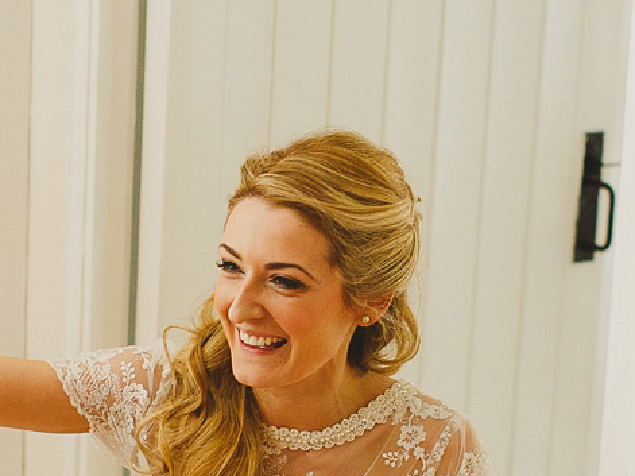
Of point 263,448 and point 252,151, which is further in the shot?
point 252,151

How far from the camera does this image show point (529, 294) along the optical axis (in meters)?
2.30

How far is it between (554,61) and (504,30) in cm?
12

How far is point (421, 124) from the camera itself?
2.24 metres

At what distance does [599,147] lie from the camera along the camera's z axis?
2.30 m

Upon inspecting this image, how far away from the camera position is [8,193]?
2010 millimetres

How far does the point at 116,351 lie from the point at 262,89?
713 millimetres

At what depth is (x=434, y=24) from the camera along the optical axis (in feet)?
7.31

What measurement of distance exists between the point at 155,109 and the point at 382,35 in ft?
1.57

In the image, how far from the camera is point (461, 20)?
2244 mm

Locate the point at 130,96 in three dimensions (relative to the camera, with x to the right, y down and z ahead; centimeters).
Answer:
(-34, -26, 205)

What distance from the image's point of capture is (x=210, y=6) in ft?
7.10

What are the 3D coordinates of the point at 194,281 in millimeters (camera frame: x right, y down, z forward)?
(-237, 84, 2142)

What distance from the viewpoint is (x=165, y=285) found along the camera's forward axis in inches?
82.3

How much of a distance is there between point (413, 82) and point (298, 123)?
24 centimetres

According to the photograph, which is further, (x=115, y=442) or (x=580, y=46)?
(x=580, y=46)

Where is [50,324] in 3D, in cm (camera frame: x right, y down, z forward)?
(-49, 16, 202)

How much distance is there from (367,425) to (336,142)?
0.41 meters

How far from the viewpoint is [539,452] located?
234 cm

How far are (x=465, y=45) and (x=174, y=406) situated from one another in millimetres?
1038

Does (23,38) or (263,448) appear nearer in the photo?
(263,448)
